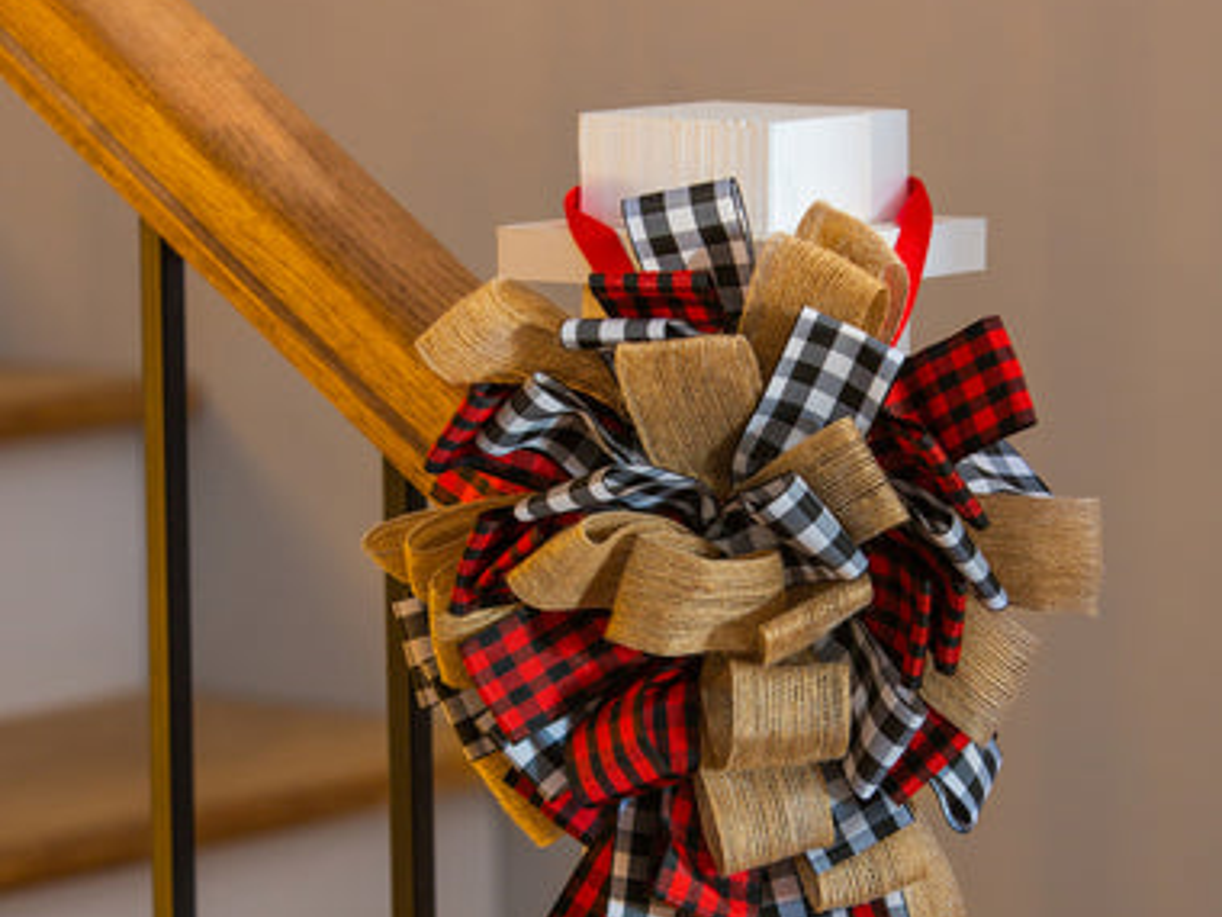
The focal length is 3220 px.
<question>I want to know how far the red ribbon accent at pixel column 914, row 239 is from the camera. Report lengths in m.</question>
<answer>Depth: 1.30 m.</answer>
